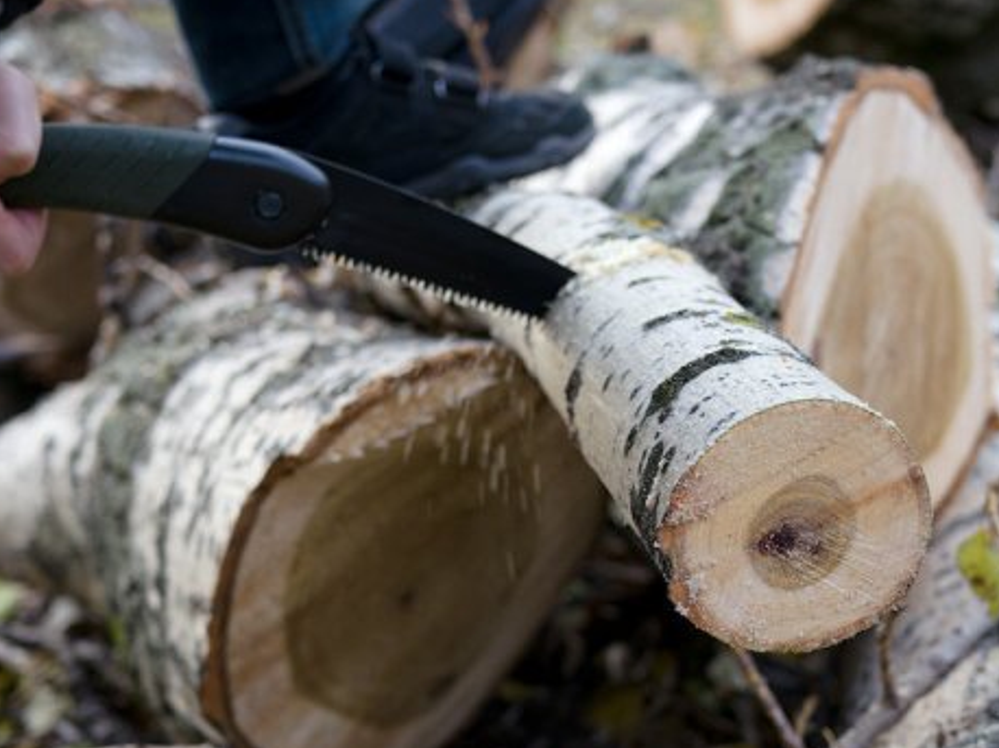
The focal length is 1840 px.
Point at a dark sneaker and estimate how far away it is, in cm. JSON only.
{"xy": [419, 125], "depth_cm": 97.8}
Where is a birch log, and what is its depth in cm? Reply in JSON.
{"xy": [293, 524], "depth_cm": 89.1}
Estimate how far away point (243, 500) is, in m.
0.870
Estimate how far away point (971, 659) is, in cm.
86.6
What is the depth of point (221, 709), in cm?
91.7
